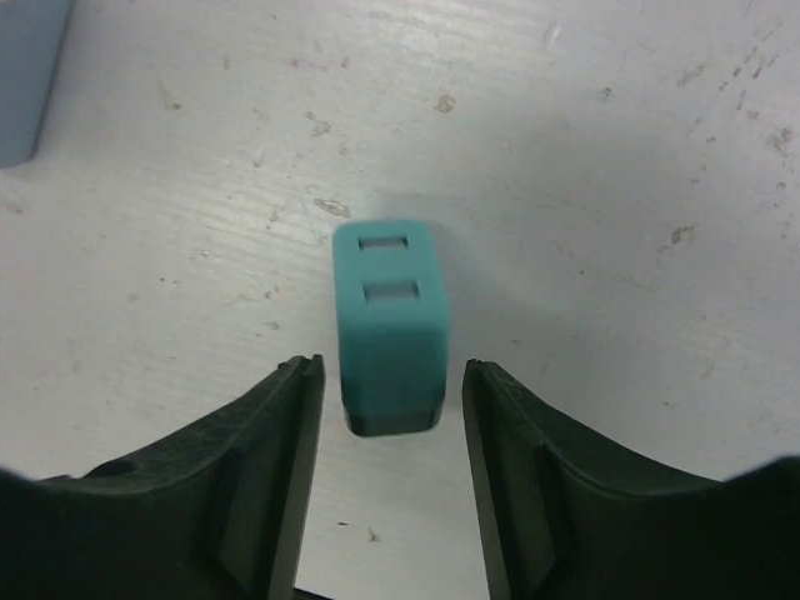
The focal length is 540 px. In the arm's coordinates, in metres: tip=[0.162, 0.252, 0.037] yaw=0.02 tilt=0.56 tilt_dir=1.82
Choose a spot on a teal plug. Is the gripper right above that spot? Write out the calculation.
Teal plug: pixel (393, 306)
Going straight down, the gripper lands at: (391, 365)
Offset right in the image ≈ 0.003 m
Offset up in the image ≈ 0.024 m
Image right, in the arm's axes = (cos(yaw), sin(yaw)) = (cos(0.02), sin(0.02)) = (1.000, 0.020)
Image up, in the arm's axes = (-sin(yaw), cos(yaw)) = (-0.020, 1.000)
Move = offset right × image right + offset up × image up = 0.003 × (1.000, 0.020) + 0.024 × (-0.020, 1.000) = (0.003, 0.024) m
Target = tip + move = (0.162, 0.252) + (0.003, 0.024) = (0.165, 0.276) m
Length of the move = √(0.003² + 0.024²) = 0.024 m
Lined up (within 0.02 m)? 0.024 ≥ 0.02, so no
